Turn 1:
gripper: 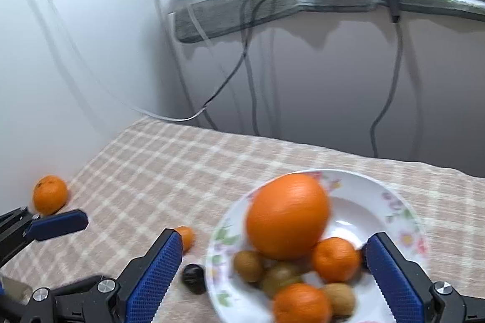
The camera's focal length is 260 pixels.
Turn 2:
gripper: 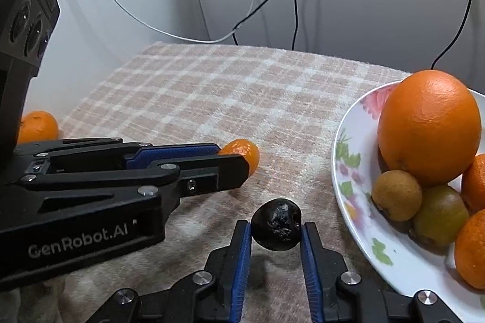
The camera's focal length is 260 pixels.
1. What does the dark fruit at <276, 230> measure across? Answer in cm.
2.4 centimetres
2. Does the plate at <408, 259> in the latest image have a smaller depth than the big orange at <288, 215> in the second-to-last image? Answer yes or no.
yes
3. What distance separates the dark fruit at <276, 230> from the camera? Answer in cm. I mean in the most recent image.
11.4 centimetres
